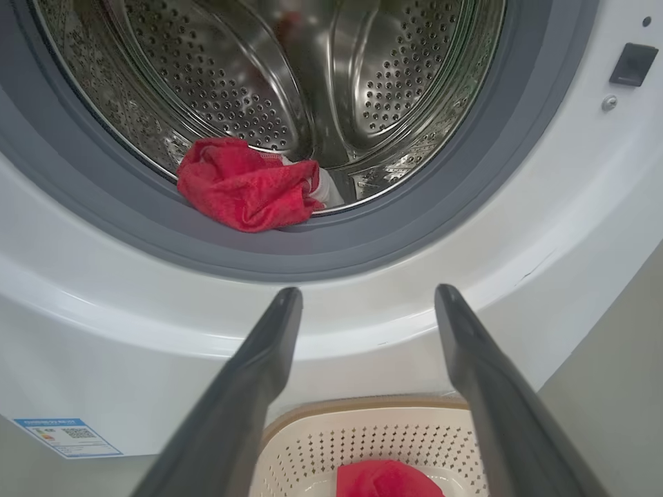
[request] How far away does pixel (208, 296) sit from the point where this was shot?
[reply] 277 mm
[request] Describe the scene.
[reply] A gripper with two dark fingers is in front of an open white front-loading washing machine. A red cloth and something pale lie at the front edge of the metal drum. Below the machine's opening is a light-coloured basket with small holes, holding another red item.
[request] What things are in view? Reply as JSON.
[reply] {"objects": ["washing machine", "metal drum", "grey door seal", "red cloth in the drum", "pale item in the drum", "perforated basket", "red item in the basket", "blue and white label", "gripper fingers"]}
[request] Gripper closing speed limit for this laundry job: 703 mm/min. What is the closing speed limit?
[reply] The gripper's closing speed limit is 703 mm/min.
[request] which one is more distant pixel (59, 245) or pixel (513, 140)
[reply] pixel (59, 245)
[request] So how far away from us is the red clothes @ (243, 185) in this picture?
[reply] 274 mm
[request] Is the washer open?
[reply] Yes, it's open.
[request] Let me know the depth of pixel (496, 271).
[reply] 265 mm
